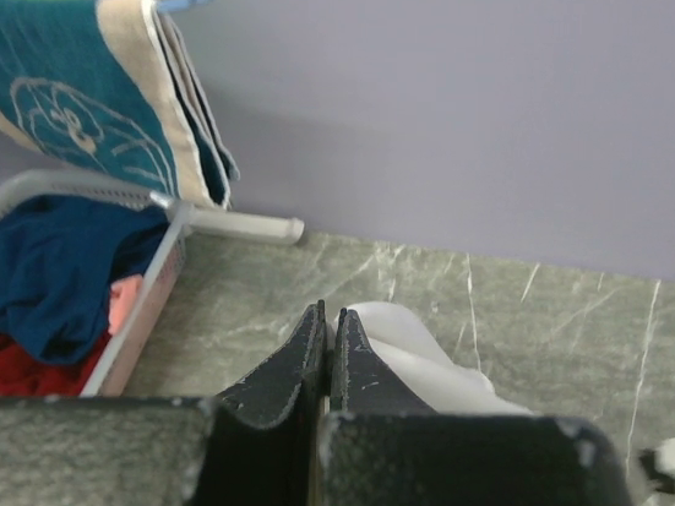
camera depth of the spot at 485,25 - 39.8 cm
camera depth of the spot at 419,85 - 46.0 cm
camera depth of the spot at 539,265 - 61.4 cm
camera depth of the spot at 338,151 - 55.3 cm
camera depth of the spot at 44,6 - 36.4 cm
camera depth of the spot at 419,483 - 3.0 cm
